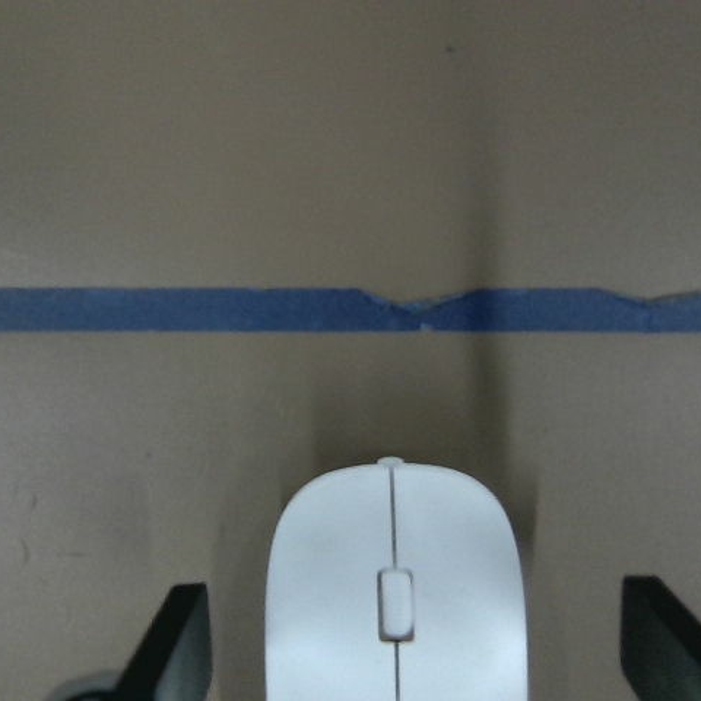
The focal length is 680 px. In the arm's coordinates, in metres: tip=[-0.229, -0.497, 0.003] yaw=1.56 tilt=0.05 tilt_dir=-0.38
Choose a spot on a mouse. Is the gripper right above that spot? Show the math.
Mouse: pixel (395, 602)
Spot straight below the gripper: (412, 599)
Gap right in the image ≈ -0.004 m
Gap up in the image ≈ 0.007 m
Image right, in the arm's axes = (cos(yaw), sin(yaw)) = (cos(1.56), sin(1.56)) = (0.011, 1.000)
Image up, in the arm's axes = (-sin(yaw), cos(yaw)) = (-1.000, 0.011)
Move = gap right × image right + gap up × image up = -0.004 × (0.011, 1.000) + 0.007 × (-1.000, 0.011) = (-0.007, -0.004) m
Target = tip + move = (-0.229, -0.497) + (-0.007, -0.004) = (-0.236, -0.501) m
Distance to move = √((-0.007)² + (-0.004)²) = 0.008 m
Lined up (within 0.02 m)? 0.008 < 0.02, so yes
